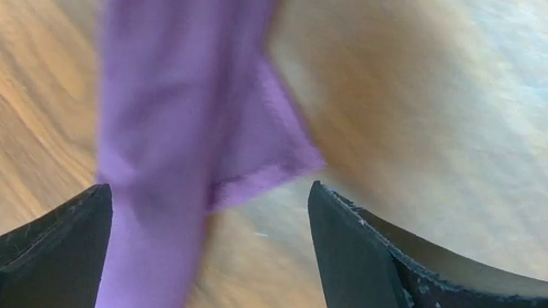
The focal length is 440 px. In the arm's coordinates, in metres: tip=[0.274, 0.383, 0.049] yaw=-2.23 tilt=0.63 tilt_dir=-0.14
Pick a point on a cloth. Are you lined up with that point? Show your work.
Cloth: pixel (202, 131)
Spot straight below the gripper: (238, 157)
Offset right in the image ≈ -0.013 m
Offset up in the image ≈ 0.013 m
Image right, in the arm's axes = (cos(yaw), sin(yaw)) = (cos(-2.23), sin(-2.23)) = (-0.612, -0.790)
Image up, in the arm's axes = (-sin(yaw), cos(yaw)) = (0.790, -0.612)
Move = offset right * image right + offset up * image up = -0.013 * (-0.612, -0.790) + 0.013 * (0.790, -0.612) = (0.018, 0.002) m
New position = tip + move = (0.274, 0.383) + (0.018, 0.002) = (0.292, 0.385) m
Length of the move = sqrt(0.018^2 + 0.002^2) = 0.018 m
Lined up (within 0.02 m)? 0.018 < 0.02, so yes
